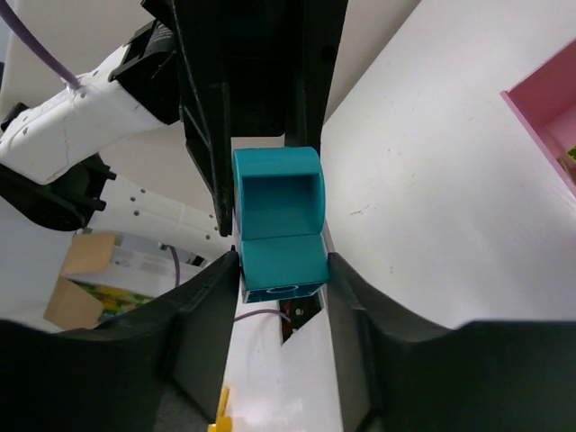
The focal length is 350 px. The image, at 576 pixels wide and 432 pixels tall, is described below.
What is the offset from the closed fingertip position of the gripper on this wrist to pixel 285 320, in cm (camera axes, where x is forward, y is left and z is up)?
(46.1, 1.2, -16.6)

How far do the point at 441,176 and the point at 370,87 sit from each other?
0.282 meters

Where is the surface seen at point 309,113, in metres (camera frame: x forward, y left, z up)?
(0.164, -0.006, 0.046)

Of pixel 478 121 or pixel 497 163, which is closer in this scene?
pixel 497 163

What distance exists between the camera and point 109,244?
790 mm

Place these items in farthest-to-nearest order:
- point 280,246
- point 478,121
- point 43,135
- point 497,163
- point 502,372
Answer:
point 478,121
point 497,163
point 43,135
point 280,246
point 502,372

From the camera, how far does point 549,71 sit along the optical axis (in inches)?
11.82

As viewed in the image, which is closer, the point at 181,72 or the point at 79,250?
the point at 181,72

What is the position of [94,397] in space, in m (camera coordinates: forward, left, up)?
(0.047, 0.027, -0.025)

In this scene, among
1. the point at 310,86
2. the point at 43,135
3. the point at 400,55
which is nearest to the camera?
the point at 310,86

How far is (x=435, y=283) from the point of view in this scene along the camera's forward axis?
1.301 feet

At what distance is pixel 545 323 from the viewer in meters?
0.034

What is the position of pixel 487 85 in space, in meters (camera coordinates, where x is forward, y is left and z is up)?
(0.428, -0.234, 0.156)

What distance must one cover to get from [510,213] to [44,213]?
50.0cm

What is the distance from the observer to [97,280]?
756 mm

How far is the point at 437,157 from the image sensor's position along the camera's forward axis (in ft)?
1.493

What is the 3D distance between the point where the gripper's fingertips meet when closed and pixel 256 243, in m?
0.019

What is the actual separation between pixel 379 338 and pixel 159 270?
86.9 cm

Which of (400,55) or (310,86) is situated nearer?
(310,86)

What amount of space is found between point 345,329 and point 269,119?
15.5 centimetres

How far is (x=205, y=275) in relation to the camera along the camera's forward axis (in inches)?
4.37

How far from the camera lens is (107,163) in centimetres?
77.3

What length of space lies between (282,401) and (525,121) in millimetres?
496

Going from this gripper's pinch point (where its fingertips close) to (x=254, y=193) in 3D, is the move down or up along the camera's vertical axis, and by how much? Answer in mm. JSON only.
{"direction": "up", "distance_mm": 27}

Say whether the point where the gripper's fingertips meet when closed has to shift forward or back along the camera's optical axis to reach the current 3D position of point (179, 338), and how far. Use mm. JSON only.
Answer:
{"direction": "back", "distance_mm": 78}

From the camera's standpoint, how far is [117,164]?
0.776 metres

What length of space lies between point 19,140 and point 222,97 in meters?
0.286
